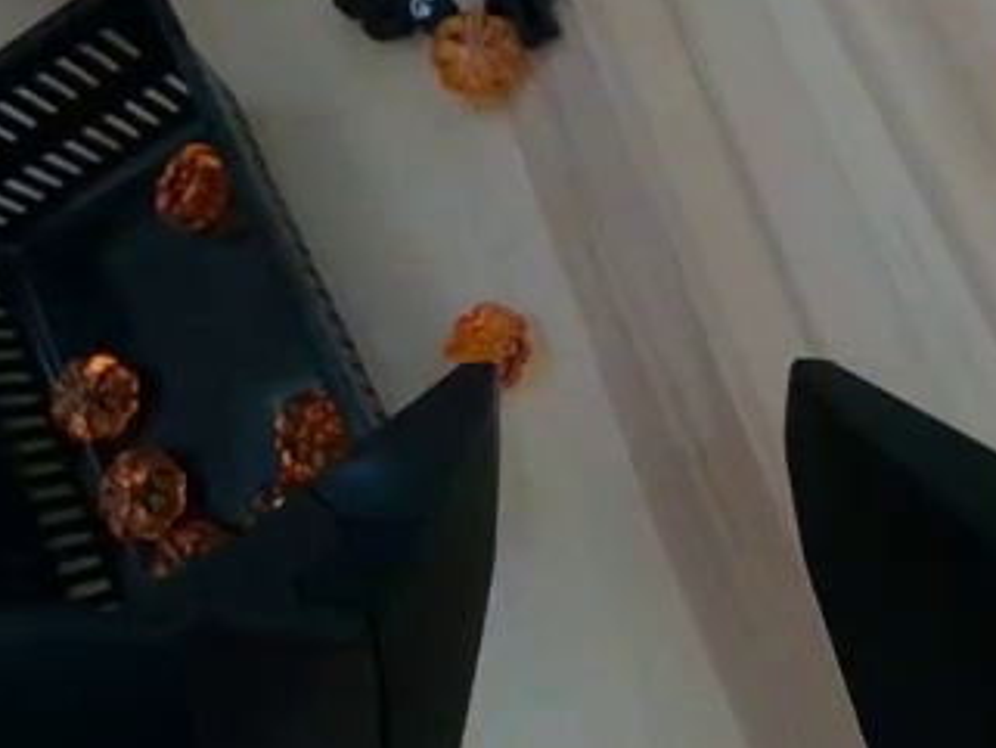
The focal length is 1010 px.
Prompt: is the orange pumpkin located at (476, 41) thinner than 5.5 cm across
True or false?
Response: True.

